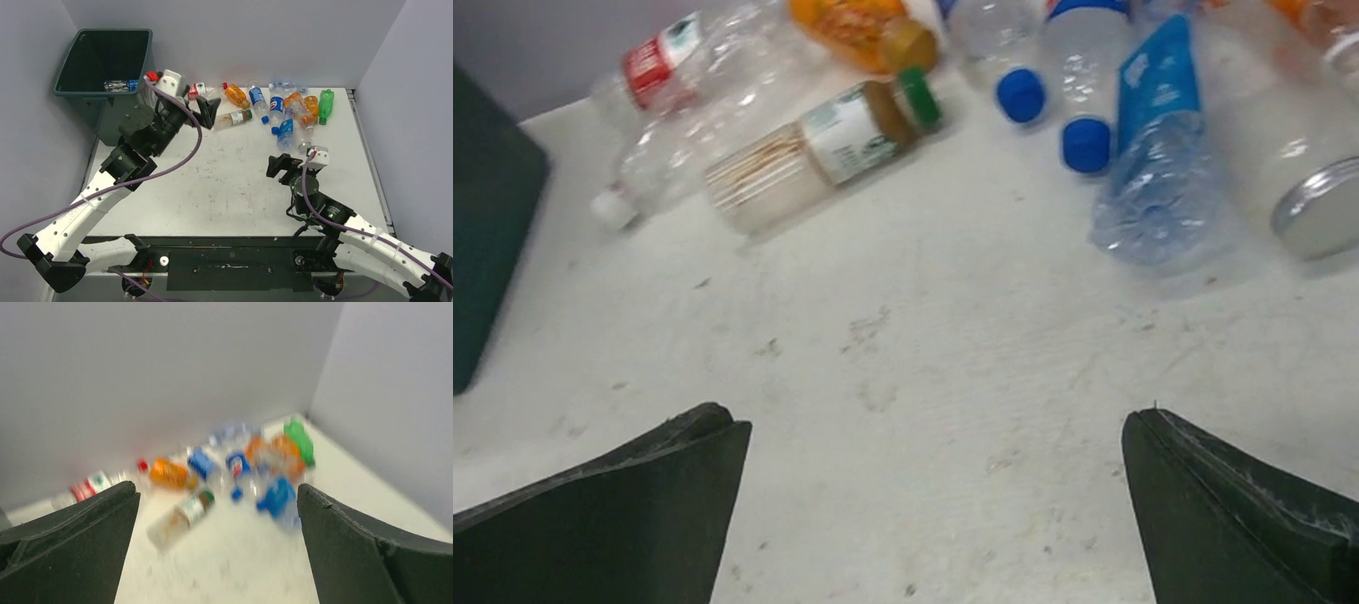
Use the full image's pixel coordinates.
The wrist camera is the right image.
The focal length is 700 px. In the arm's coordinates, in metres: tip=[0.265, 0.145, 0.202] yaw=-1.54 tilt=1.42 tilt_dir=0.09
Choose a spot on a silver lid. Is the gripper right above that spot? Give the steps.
Silver lid: pixel (1330, 206)
Going straight down, the gripper lands at: (1107, 587)
Gap right in the image ≈ 0.127 m
Gap up in the image ≈ 0.147 m
Image right, in the arm's axes = (cos(yaw), sin(yaw)) = (cos(-1.54), sin(-1.54)) = (0.031, -1.000)
Image up, in the arm's axes = (-sin(yaw), cos(yaw)) = (1.000, 0.031)
Move = gap right × image right + gap up × image up = 0.127 × (0.031, -1.000) + 0.147 × (1.000, 0.031) = (0.151, -0.122) m
New position = tip + move = (0.265, 0.145) + (0.151, -0.122) = (0.416, 0.023) m
Distance to move = √(0.151² + (-0.122)²) = 0.194 m
Lined up (within 0.02 m)? 0.194 ≥ 0.02, so no
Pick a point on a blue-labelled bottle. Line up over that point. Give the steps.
Blue-labelled bottle: pixel (1161, 142)
Going straight down, the gripper lands at: (1107, 587)
Gap right in the image ≈ 0.062 m
Gap up in the image ≈ 0.191 m
Image right, in the arm's axes = (cos(yaw), sin(yaw)) = (cos(-1.54), sin(-1.54)) = (0.031, -1.000)
Image up, in the arm's axes = (-sin(yaw), cos(yaw)) = (1.000, 0.031)
Move = gap right × image right + gap up × image up = 0.062 × (0.031, -1.000) + 0.191 × (1.000, 0.031) = (0.193, -0.056) m
New position = tip + move = (0.265, 0.145) + (0.193, -0.056) = (0.458, 0.089) m
Distance to move = √(0.193² + (-0.056)²) = 0.201 m
Already lined up (within 0.02 m)? 0.201 ≥ 0.02, so no
